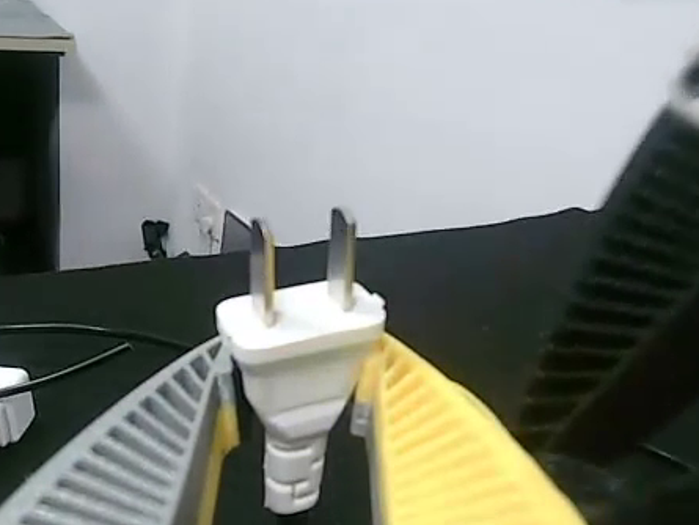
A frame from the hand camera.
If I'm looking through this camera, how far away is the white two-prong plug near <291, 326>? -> That's 11.5 cm.
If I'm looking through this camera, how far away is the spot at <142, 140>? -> That's 154.3 cm.
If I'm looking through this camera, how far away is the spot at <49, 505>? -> That's 8.3 cm.
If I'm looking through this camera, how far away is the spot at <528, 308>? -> That's 43.1 cm.
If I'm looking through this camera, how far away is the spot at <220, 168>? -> That's 132.1 cm.
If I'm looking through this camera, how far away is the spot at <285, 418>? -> That's 11.6 cm.
